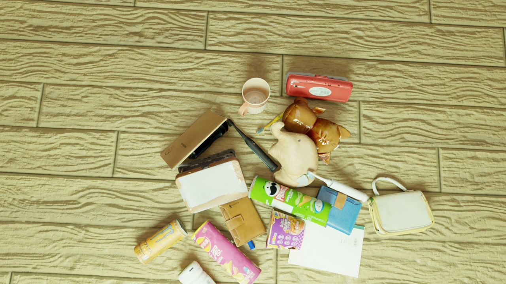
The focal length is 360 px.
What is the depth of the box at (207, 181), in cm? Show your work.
Edge pixels: (179, 192), (242, 171)
Actual size across the line of sight ~ 18.4 cm
Size in the image = sqrt((242 - 179)**2 + (192 - 171)**2) = 66 px
Depth = focal length * actual size / size in the image = 360 * 18.4 / 66 = 100.4 cm
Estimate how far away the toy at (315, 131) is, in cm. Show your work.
Edge pixels: (289, 105), (337, 147)
Actual size across the line of sight ~ 19.0 cm
Size in the image = sqrt((337 - 289)**2 + (147 - 105)**2) = 64 px
Depth = focal length * actual size / size in the image = 360 * 19.0 / 64 = 106.9 cm
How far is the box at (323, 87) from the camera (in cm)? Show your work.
Edge pixels: (285, 82), (351, 91)
Actual size across the line of sight ~ 20.8 cm
Size in the image = sqrt((351 - 285)**2 + (91 - 82)**2) = 67 px
Depth = focal length * actual size / size in the image = 360 * 20.8 / 67 = 111.8 cm
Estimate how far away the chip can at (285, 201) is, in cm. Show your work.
Edge pixels: (250, 184), (328, 215)
Actual size across the line of sight ~ 23.8 cm
Size in the image = sqrt((328 - 250)**2 + (215 - 184)**2) = 84 px
Depth = focal length * actual size / size in the image = 360 * 23.8 / 84 = 102.0 cm
